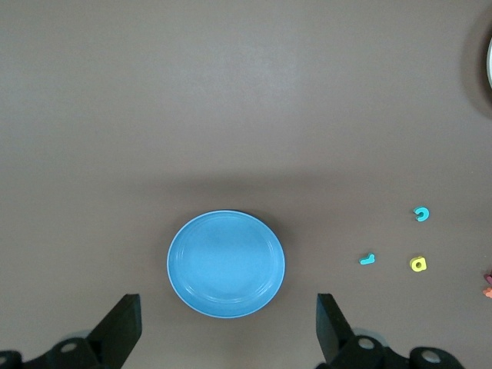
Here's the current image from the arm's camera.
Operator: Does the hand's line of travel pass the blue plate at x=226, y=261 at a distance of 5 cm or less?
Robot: no
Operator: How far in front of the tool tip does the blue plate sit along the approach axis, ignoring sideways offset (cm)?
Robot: ~34.6 cm
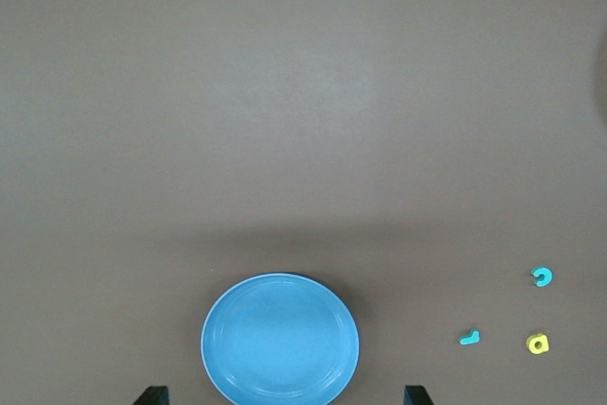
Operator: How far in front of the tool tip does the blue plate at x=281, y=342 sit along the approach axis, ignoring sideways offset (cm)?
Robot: ~34.4 cm
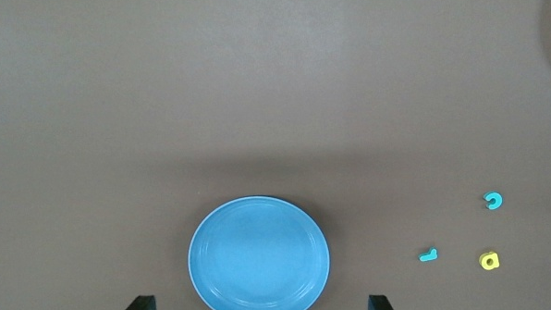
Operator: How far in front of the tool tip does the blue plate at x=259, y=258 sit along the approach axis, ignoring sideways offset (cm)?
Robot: ~34.7 cm
